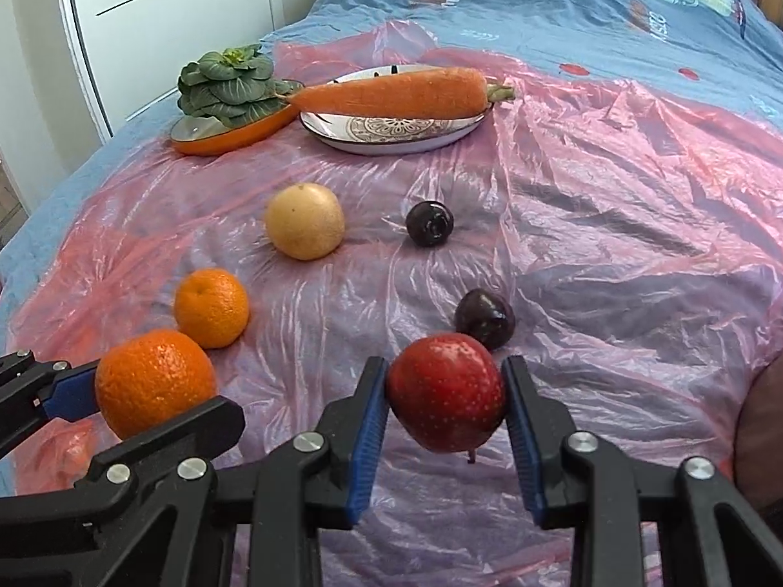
Would the gripper, opening to 10 mm, be wide enough for the red apple? True or false?
False.
When the red apple is moved to the pink plastic bag at (662, 242), is the motion up or down in the image?
up
Which direction, right or left, gets the red apple over to the pink plastic bag at (662, 242)?
right
Along the camera's depth axis, is the pink plastic bag at (662, 242) farther or closer than the red apple?
farther
Which is it in the photo: is the orange at (210, 307) to the left or to the right of the pink plastic bag at (662, 242)?
left
Is the red apple supposed to come closer to the camera or go farther from the camera to get to the orange at (210, 307)?
farther
